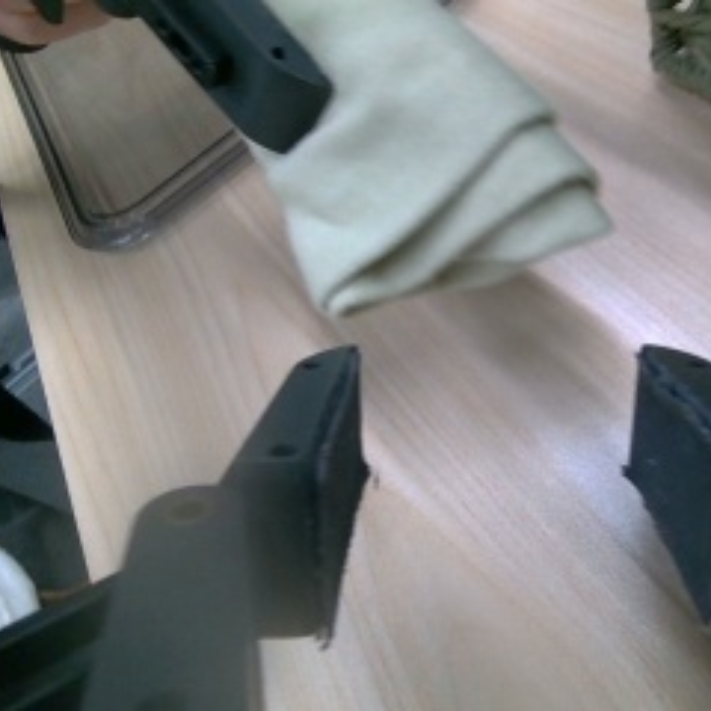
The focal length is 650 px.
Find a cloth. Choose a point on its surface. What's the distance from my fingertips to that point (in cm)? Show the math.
Where the fingertips would meet: at (493, 391), depth ≈ 11.2 cm
Cloth: at (434, 185), depth ≈ 12.0 cm
Forward = object depth − fingertip depth = 12.0 − 11.2 = 0.8 cm
Right of the fingertips ≈ -1.0 cm
Down from the fingertips ≈ -3.8 cm
Straight-line distance = √(forward² + right² + down²) = √(0.8² + (-1.0)² + (-3.8)²) = 4.0 cm
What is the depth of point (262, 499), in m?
0.07
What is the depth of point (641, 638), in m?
0.11
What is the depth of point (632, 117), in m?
0.18
